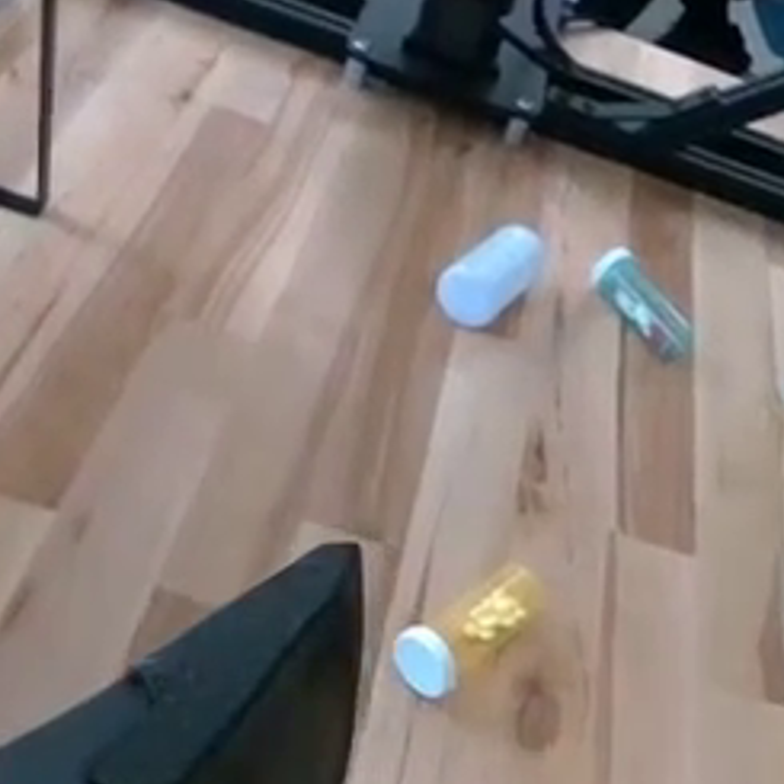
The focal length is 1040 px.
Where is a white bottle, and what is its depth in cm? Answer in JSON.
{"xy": [494, 270], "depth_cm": 52.1}
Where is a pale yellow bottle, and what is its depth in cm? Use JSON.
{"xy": [446, 648], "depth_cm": 38.4}
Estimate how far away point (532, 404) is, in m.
0.51
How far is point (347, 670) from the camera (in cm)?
9.6
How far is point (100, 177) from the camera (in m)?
0.52
